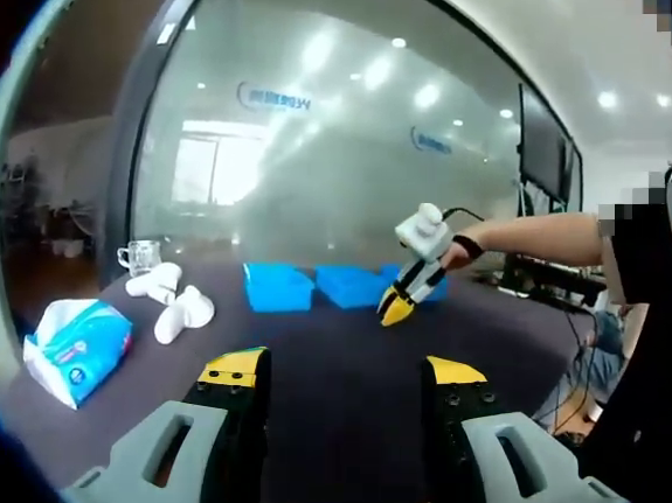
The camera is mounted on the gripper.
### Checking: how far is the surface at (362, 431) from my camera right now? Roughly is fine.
18 cm

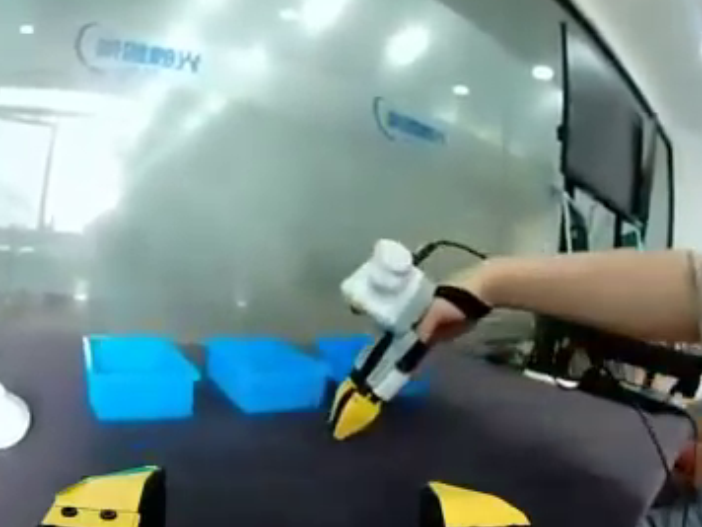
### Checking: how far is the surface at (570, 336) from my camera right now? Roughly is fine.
83 cm

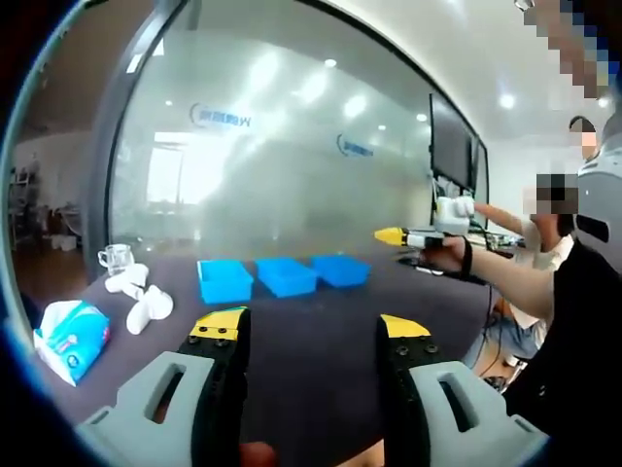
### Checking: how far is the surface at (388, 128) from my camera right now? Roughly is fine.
108 cm

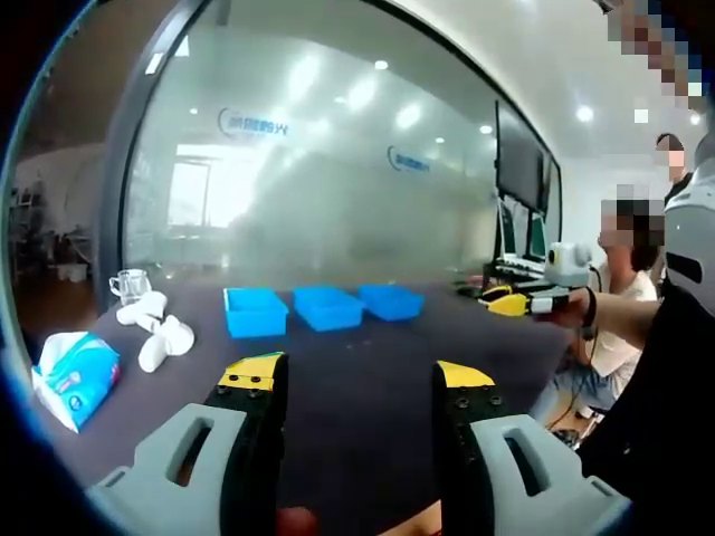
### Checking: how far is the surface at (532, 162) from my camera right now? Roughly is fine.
85 cm

